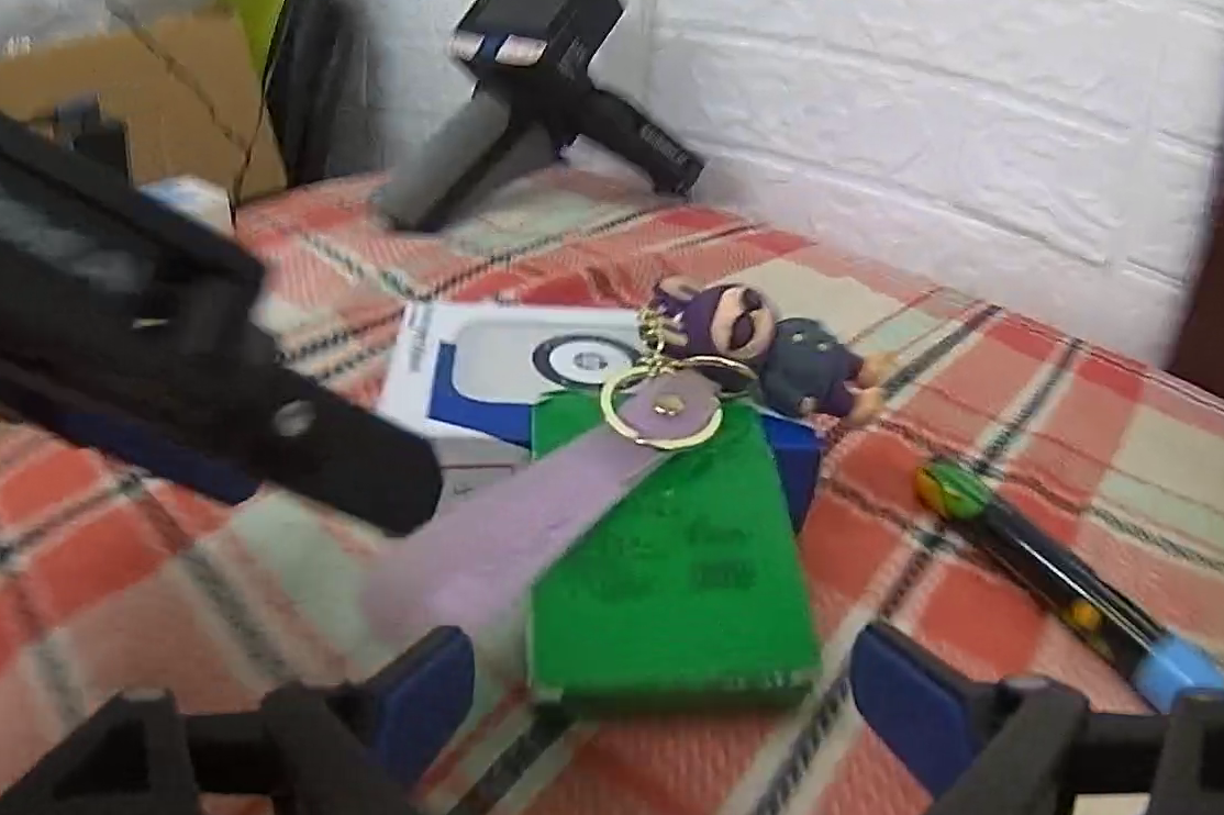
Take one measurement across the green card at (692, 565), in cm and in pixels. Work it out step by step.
Real span ≈ 6.0 cm
Edge pixels: (531, 603), (796, 542)
Span in pixels = sqrt((796 - 531)^2 + (603 - 542)^2) = 272 px
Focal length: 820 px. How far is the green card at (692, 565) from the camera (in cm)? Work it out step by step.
Depth = focal length * real span / span in pixels = 820 * 6.0 / 272 = 18.1 cm
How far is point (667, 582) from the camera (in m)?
0.172
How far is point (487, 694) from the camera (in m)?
0.171
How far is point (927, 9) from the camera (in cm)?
40.2
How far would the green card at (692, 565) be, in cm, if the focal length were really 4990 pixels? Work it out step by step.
Depth = focal length * real span / span in pixels = 4990 * 6.0 / 272 = 110.1 cm
